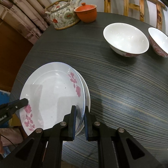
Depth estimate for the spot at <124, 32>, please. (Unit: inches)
6.3 in
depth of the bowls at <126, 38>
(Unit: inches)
6.5 in
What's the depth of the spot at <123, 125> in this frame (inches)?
5.5 in
